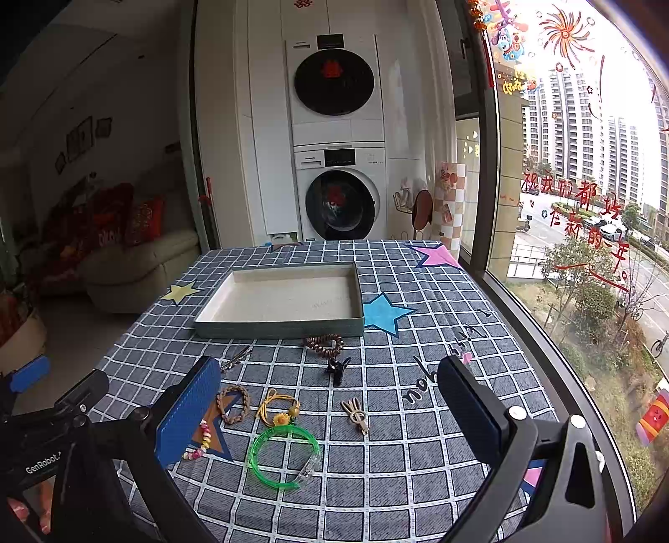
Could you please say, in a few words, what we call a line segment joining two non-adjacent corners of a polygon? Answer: A diagonal
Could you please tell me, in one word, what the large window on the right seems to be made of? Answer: Glass
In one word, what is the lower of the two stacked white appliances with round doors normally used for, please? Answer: Laundry
How far is the tray near (x=276, y=329) from me, looking through this camera? Answer: 396 mm, roughly.
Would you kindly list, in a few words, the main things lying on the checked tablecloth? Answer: Tray, bracelets, hair clips, star shapes
